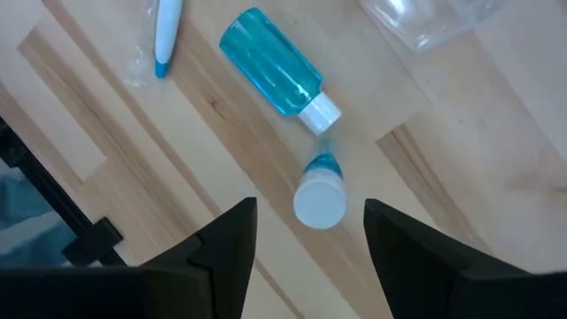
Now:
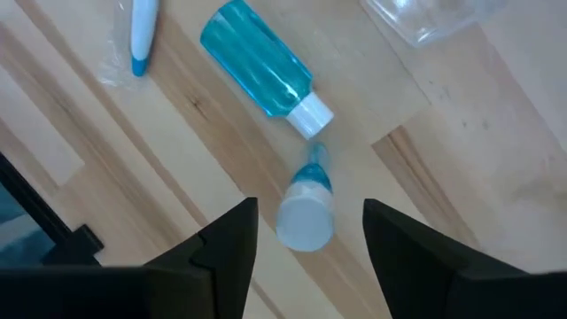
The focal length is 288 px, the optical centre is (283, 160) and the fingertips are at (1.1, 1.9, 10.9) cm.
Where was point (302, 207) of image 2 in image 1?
[318, 189]
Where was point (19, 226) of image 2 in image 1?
[44, 220]
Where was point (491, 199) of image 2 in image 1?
[487, 192]
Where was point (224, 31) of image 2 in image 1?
[242, 37]
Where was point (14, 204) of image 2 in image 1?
[40, 199]
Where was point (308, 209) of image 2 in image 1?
[324, 191]
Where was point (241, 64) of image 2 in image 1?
[257, 67]
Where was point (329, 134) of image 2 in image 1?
[337, 130]
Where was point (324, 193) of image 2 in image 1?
[337, 179]
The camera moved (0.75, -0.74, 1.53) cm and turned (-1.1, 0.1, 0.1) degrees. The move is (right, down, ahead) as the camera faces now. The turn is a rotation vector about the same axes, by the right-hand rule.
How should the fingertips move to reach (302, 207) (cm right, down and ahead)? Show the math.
In image 1: (318, 189)
Lens distortion: small
Corrected for the turn = (318, 189) rotated by (1.1, -0.1, -0.1) degrees = (317, 183)
Shift in y = 183 − 207 = -24 px
Pixels from centre = 183 − 160 = 23 px
Depth = (focal length × move down − pixels from centre × move ahead) / shift = (288 × (-0.74) − 23 × 1.53) / (-24) = (-213.12 − 35.19) / (-24) = -248.31 / (-24) = 10.3 cm
Right of the camera = (x − centre x) × depth / focal length = (302 − 283) × 10.3 / 288 = 0.7 cm
Down from the camera = (y − centre y) × depth / focal length = (207 − 160) × 10.3 / 288 = 1.7 cm
From the fingertips = (right, down, depth) − fingertips = (0.7, 1.7, 10.3) − (1.1, 1.9, 10.9) = (-0.4, -0.2, -0.6) cm
If I closed now, would that point be between the fingertips? yes
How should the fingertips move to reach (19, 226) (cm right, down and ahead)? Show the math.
In image 1: (44, 220)
Lens distortion: small
Corrected for the turn = (44, 220) rotated by (1.1, -0.1, -0.1) degrees = (44, 215)
Shift in x = 44 − 19 = 25 px
Pixels from centre = 44 − 283 = -239 px
Depth = (focal length × move right − pixels from centre × move ahead) / shift = (288 × 0.75 − (-239) × 1.53) / 25 = (216 − (-365.67)) / 25 = 581.67 / 25 = 23.3 cm
Right of the camera ≈ -21.6 cm
Down from the camera ≈ 5.4 cm
From the fingertips = (right, down, depth) − fingertips = (-21.6, 5.4, 23.3) − (1.1, 1.9, 10.9) = (-22.7, 3.5, 12.4) cm
If I closed now, would that point be between the fingertips? no
